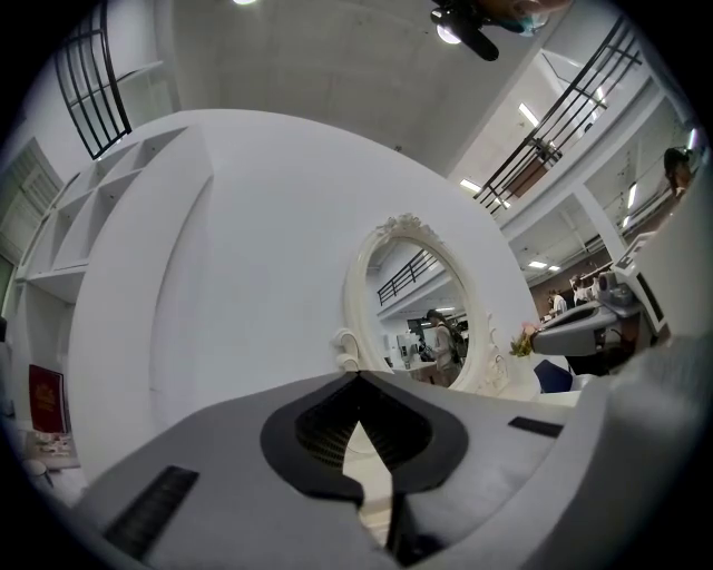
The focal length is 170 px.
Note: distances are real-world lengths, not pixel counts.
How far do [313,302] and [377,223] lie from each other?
1.355ft

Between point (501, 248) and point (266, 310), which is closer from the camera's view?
point (266, 310)

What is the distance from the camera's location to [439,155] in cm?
360.4

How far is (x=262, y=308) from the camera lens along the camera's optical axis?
41.6 centimetres

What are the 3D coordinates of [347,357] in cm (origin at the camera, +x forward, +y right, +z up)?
(38.6, -2.1, -17.7)

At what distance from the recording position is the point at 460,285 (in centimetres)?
64.2

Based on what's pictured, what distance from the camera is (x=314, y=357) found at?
403 millimetres

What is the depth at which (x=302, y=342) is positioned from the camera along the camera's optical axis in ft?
1.348

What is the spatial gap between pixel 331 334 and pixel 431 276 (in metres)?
0.457

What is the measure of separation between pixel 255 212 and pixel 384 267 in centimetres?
51.3

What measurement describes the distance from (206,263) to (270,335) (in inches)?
12.12

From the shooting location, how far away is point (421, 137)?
10.697 ft

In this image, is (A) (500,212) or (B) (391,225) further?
(A) (500,212)

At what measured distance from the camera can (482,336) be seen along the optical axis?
0.536 meters

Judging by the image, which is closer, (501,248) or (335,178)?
(335,178)

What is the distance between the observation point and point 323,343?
1.392 feet

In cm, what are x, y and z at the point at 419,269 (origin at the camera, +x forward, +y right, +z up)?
(63.9, 25.2, 5.9)

